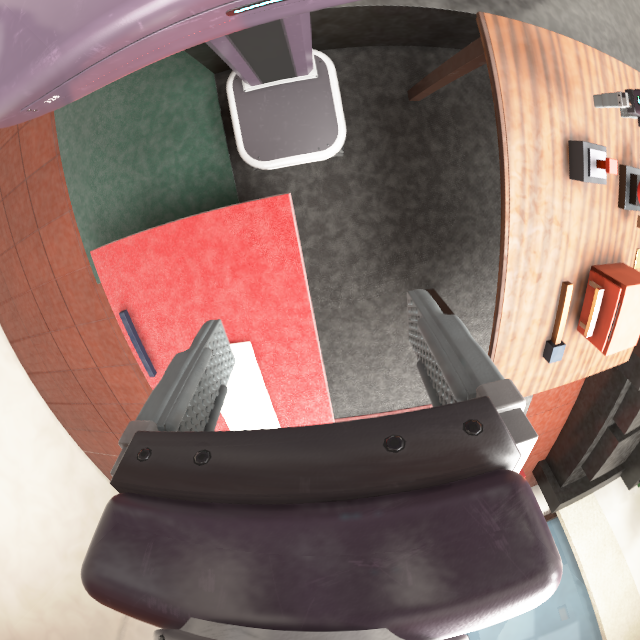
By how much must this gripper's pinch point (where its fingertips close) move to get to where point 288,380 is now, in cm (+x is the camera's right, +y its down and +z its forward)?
(-13.0, 25.0, 108.7)

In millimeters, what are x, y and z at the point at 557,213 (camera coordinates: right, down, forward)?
(588, -264, 547)

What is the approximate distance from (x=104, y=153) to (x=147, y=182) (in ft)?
1.09

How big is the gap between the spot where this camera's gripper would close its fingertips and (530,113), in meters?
0.72

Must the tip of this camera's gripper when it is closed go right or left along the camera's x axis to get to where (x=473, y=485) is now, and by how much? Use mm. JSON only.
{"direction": "right", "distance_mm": 30}

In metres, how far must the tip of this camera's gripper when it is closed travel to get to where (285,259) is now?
0.87

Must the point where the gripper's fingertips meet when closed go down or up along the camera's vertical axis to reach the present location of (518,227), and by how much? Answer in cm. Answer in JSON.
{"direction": "up", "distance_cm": 22.1}

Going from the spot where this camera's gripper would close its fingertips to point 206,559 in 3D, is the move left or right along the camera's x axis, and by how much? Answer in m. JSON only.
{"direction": "left", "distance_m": 0.018}

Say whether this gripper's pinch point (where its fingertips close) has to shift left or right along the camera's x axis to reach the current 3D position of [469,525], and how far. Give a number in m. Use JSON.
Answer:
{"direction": "right", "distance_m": 0.027}

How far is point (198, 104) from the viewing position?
1.02 m

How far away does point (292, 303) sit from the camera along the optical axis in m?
1.07

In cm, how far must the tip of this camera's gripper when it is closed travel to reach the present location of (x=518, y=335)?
79.3

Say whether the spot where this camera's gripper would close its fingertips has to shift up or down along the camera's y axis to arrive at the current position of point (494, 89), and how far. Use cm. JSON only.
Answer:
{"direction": "up", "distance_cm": 49.7}

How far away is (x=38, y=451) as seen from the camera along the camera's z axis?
1774 millimetres

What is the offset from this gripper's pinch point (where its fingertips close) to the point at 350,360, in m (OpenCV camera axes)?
(0.175, 0.225, 1.532)

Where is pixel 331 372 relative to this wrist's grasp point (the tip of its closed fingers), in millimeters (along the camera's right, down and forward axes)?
(69, 301, 1573)

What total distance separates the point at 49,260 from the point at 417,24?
2340 mm

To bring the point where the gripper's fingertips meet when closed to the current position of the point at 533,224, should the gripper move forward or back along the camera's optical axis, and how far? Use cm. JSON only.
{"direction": "forward", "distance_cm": 41.3}

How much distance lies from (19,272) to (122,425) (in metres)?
1.51

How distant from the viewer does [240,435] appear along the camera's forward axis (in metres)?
0.07
